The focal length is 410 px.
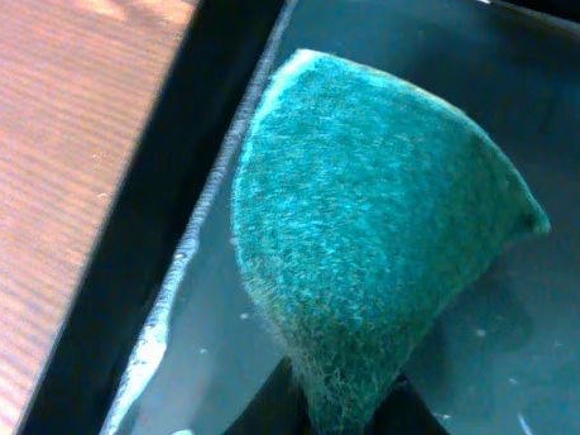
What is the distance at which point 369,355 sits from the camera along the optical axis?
70 mm

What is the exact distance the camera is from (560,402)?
11.9 cm

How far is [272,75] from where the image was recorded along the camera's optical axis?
5.95 inches

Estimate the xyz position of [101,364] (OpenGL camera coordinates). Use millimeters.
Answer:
(-64, -50, -148)

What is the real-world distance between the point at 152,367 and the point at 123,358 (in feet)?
0.04

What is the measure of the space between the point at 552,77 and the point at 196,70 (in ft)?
0.38

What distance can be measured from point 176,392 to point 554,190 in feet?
0.49

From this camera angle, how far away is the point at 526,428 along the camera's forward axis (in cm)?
12.2

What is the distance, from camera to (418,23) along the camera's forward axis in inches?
5.45

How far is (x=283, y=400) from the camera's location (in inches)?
2.60

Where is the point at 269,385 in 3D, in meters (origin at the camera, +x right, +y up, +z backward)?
(-0.003, -0.029, -0.072)

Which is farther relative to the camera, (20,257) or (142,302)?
(20,257)

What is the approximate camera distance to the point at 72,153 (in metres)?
0.18

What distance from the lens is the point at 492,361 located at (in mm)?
126

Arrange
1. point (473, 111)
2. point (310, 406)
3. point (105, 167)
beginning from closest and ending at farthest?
point (310, 406) < point (473, 111) < point (105, 167)

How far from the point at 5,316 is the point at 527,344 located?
20.7cm

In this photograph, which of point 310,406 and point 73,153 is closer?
point 310,406

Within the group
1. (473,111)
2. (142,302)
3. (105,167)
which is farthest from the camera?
(105,167)

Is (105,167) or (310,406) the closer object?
(310,406)

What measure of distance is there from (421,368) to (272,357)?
52 mm

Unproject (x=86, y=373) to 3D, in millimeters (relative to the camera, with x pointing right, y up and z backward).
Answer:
(-67, -52, -144)

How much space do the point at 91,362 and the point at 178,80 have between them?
96 millimetres

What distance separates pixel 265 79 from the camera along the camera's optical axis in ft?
0.50
